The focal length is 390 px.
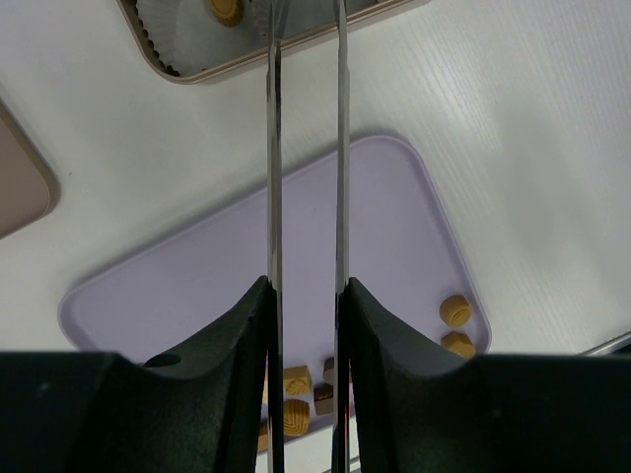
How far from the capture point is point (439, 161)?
27.7cm

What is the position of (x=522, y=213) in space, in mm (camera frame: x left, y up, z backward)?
(-157, 19, -293)

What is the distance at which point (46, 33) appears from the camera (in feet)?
0.792

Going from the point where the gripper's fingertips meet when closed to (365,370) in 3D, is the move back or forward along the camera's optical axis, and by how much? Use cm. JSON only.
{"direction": "back", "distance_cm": 6.3}

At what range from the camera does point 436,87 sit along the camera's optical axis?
0.849 ft

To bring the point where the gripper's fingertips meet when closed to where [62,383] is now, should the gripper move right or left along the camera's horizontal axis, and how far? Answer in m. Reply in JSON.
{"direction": "left", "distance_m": 0.018}

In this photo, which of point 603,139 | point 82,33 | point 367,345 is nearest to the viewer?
point 367,345

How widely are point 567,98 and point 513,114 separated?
3.8 centimetres

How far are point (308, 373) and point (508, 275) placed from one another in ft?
0.609

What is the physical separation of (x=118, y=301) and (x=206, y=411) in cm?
29.3

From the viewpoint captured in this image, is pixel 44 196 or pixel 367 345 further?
pixel 44 196

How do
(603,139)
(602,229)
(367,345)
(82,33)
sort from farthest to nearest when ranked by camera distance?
1. (602,229)
2. (603,139)
3. (82,33)
4. (367,345)

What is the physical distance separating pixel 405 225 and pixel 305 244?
77mm

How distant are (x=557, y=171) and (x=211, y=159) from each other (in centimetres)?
25.1

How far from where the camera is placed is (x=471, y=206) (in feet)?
0.951

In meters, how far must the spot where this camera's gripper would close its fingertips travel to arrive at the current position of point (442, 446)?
0.106

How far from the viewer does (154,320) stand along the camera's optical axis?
317 millimetres

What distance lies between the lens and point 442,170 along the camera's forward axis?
280mm

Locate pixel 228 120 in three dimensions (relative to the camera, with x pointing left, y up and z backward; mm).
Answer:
(60, 81, -264)

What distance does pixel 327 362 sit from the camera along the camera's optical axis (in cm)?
33.1

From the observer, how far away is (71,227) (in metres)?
0.288

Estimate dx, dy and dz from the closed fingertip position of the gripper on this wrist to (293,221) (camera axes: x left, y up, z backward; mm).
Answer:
(14, 31, -140)

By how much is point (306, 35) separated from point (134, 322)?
0.255 metres

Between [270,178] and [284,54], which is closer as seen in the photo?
[284,54]

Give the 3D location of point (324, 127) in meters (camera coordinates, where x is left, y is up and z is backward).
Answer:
(-0.006, 0.077, -0.267)

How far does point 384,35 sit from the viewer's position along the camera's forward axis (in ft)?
0.810
